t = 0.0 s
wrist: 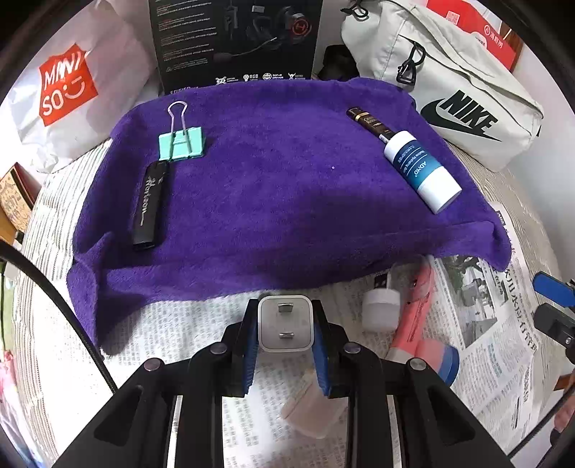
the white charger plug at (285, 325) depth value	101mm
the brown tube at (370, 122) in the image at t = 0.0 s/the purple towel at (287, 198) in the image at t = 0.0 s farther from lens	the brown tube
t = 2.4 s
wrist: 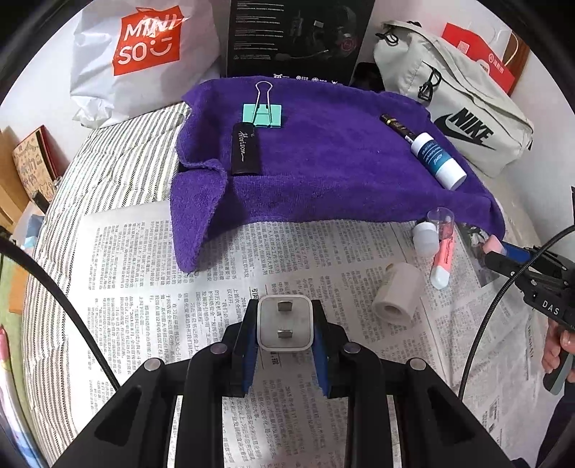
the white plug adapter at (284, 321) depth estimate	101mm
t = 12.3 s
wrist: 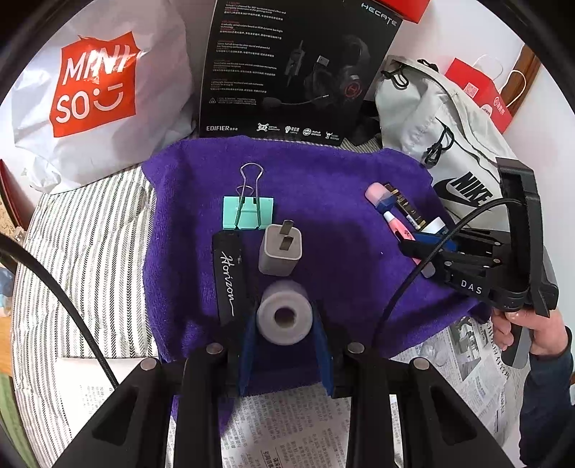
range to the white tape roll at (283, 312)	116mm
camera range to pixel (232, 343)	81mm
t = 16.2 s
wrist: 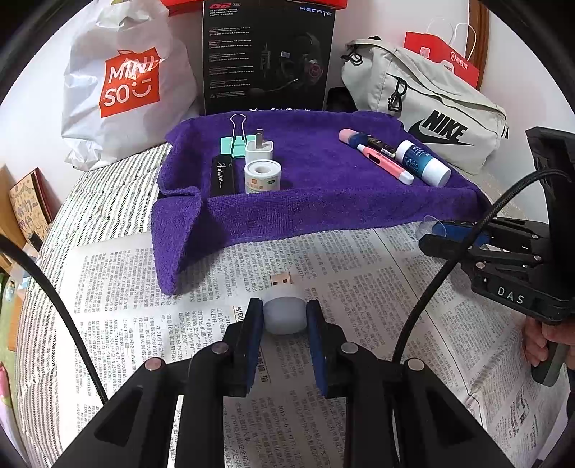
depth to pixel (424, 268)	153mm
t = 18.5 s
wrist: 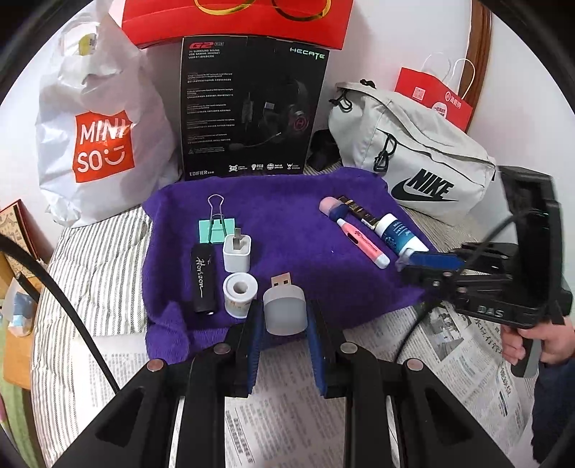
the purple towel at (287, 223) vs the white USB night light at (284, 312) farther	the purple towel
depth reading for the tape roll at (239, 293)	184mm
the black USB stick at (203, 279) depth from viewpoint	197mm
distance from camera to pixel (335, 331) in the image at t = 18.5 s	90mm
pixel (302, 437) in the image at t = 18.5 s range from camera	126mm
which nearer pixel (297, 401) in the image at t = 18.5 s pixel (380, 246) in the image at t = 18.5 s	pixel (297, 401) in the image at t = 18.5 s
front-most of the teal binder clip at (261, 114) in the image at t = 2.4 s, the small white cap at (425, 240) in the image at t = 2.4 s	the small white cap
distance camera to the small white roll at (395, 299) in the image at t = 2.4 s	118mm
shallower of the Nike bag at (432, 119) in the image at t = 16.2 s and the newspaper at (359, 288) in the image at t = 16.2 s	the newspaper
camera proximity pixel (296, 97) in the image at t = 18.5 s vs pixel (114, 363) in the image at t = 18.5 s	pixel (114, 363) in the image at t = 18.5 s
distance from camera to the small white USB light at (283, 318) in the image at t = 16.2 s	110mm
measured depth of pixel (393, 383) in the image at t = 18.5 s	63mm
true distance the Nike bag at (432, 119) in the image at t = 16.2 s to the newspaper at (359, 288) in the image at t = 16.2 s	351mm
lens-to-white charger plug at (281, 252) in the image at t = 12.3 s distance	147mm
